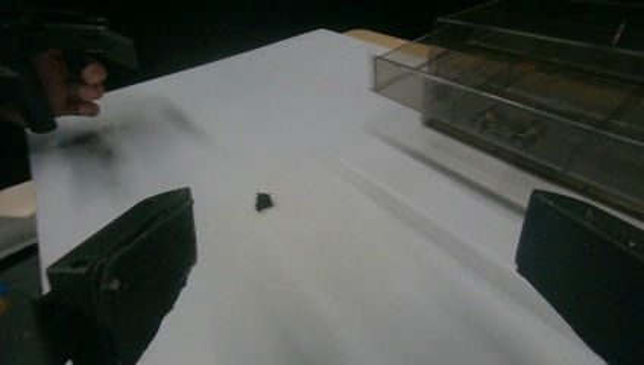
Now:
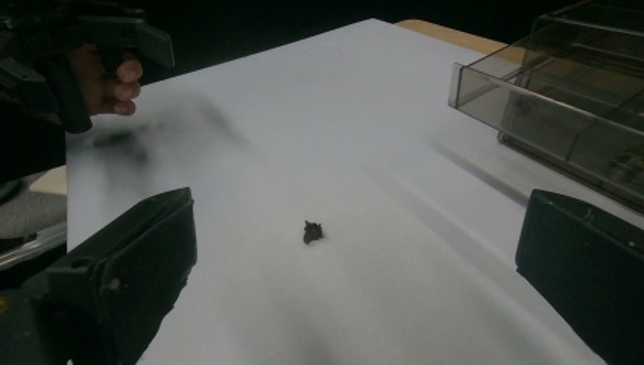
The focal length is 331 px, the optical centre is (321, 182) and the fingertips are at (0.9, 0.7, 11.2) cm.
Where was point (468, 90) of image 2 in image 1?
[385, 77]
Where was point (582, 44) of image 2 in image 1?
[477, 42]
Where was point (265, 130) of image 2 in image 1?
[222, 124]
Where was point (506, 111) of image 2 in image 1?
[425, 97]
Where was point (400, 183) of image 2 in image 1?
[340, 161]
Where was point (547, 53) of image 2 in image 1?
[449, 49]
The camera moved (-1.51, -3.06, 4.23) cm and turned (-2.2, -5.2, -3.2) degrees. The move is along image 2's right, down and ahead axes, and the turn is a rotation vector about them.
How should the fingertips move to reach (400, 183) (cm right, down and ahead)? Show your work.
Match in image 1: (340, 161)
Lens distortion: small
With the camera's turn undone = (340, 161) rotated by (2.2, 5.2, 3.2) degrees = (372, 150)
Disparity in y = 150 - 183 = -33 px
Pixels from centre = 150 - 182 = -32 px
Depth = (focal length × move down - pixels from centre × move ahead) / disparity = (331 × (-3.06) - (-32) × 4.23) / (-33) = (-1012.86 - (-135.36)) / (-33) = -877.5 / (-33) = 26.6 cm
Right of the camera = (x - centre x) × depth / focal length = (400 - 321) × 26.6 / 331 = 6.3 cm
Down from the camera = (y - centre y) × depth / focal length = (183 - 182) × 26.6 / 331 = 0.1 cm
From the fingertips = (right, down, depth) - fingertips = (6.3, 0.1, 26.6) - (0.9, 0.7, 11.2) = (5.4, -0.6, 15.4) cm
Would the fingertips close on that exact spot? no
